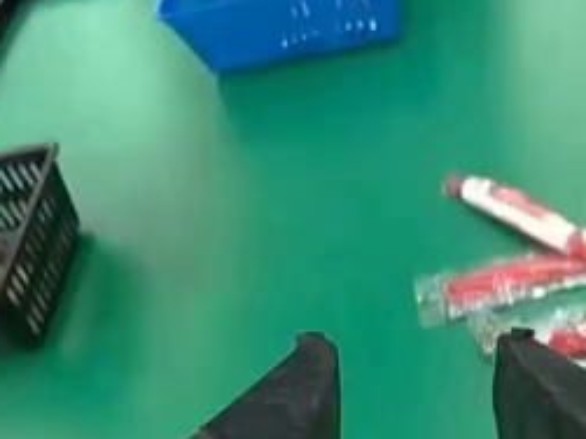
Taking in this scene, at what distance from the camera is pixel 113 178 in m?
0.463

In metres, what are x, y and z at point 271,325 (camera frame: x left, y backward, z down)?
(0.009, -0.352, 0.049)

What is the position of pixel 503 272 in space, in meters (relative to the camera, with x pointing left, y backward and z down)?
(-0.092, -0.326, 0.023)

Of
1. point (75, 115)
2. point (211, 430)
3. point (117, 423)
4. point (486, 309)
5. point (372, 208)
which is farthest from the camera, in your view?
point (75, 115)

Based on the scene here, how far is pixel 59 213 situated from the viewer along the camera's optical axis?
1.353ft

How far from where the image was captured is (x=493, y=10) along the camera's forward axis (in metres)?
0.446

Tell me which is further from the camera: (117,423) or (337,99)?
(337,99)

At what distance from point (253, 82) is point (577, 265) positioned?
0.244 m

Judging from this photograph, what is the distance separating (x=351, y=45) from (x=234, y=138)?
0.305ft

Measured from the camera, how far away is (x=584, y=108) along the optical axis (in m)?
0.372

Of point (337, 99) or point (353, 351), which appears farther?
point (337, 99)

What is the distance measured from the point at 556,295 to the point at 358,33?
0.218m

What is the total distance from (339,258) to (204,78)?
0.629 ft

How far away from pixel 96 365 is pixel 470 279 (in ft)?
0.601

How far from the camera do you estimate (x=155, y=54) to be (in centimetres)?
53.7

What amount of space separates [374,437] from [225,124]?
0.228 metres

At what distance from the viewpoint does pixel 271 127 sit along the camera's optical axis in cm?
44.5

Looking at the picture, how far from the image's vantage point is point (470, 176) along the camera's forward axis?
369mm

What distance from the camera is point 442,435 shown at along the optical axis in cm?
28.9

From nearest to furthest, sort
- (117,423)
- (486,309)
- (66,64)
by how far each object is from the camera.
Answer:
(486,309) → (117,423) → (66,64)

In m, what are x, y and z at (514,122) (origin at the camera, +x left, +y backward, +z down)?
(-0.114, -0.383, -0.050)

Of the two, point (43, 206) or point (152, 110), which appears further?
point (152, 110)

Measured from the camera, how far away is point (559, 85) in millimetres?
388
